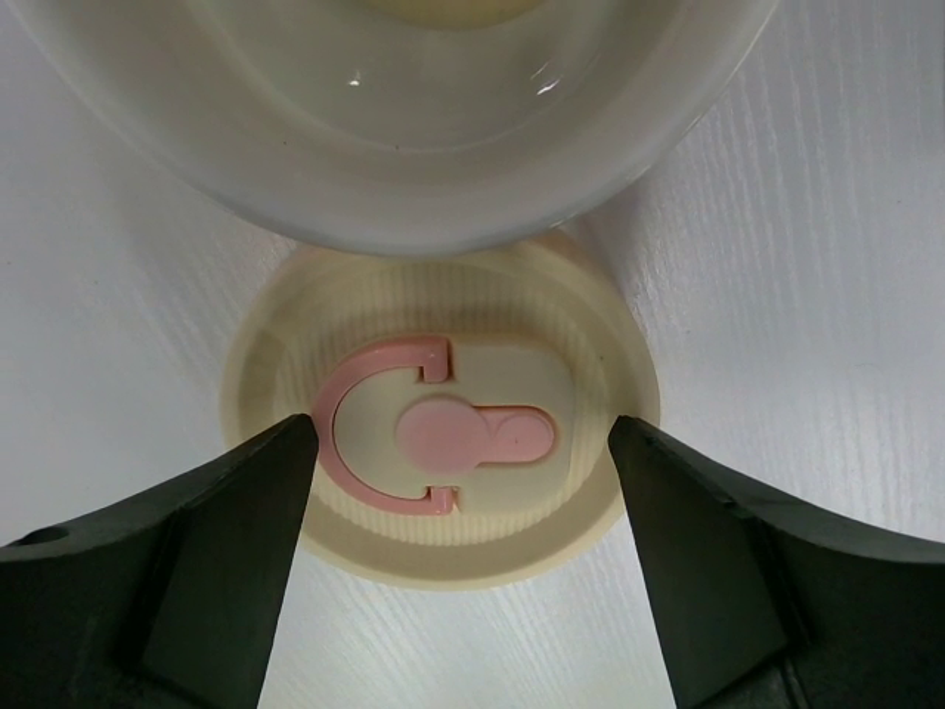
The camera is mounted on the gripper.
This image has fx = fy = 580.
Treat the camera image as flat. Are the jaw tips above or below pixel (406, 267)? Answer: In the camera image, the jaw tips are below pixel (406, 267).
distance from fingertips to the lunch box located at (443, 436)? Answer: About 7 mm from the lunch box located at (443, 436).
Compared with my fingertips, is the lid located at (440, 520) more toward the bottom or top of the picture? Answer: The lid located at (440, 520) is nearer the bottom of the picture than the fingertips.
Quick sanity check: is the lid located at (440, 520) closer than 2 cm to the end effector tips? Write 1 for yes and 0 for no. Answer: 0
